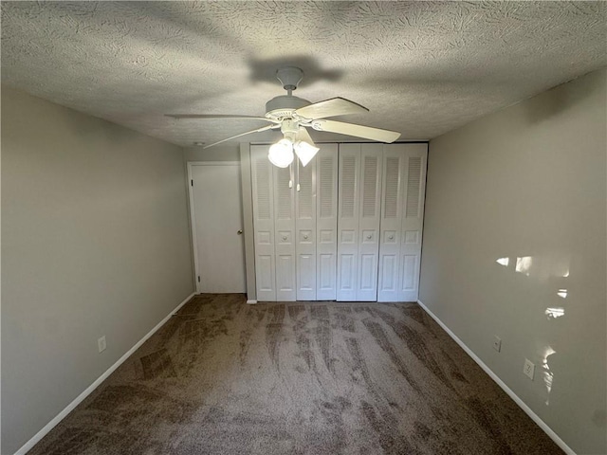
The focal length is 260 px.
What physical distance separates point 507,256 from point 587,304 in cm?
58

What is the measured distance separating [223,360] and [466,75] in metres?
2.76

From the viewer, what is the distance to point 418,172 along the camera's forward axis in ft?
10.7

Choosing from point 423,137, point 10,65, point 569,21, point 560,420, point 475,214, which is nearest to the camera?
point 569,21

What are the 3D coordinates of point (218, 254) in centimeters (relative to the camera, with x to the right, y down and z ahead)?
(-122, 39, 373)

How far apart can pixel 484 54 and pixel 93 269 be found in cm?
282

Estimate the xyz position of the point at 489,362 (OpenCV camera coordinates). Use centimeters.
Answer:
(154, 112, 214)

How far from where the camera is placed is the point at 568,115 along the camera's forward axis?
4.90 feet

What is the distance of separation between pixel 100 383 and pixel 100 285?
2.53 ft

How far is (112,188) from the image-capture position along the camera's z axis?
2.21 meters

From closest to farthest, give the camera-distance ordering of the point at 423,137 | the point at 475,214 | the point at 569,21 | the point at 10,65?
1. the point at 569,21
2. the point at 10,65
3. the point at 475,214
4. the point at 423,137

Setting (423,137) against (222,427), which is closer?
(222,427)

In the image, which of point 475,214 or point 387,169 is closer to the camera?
point 475,214

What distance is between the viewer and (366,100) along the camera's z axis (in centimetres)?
179

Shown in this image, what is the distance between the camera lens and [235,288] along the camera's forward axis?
3812mm

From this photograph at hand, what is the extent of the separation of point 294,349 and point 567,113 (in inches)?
105

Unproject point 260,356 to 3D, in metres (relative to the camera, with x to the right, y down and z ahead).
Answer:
(-0.40, 1.21, 2.42)

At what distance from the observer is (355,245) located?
3430mm

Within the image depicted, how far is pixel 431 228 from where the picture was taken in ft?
10.4

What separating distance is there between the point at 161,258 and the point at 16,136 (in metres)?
1.69

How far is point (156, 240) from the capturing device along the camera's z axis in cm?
284

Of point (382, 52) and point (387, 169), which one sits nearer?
point (382, 52)

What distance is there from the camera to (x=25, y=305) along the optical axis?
1542 millimetres
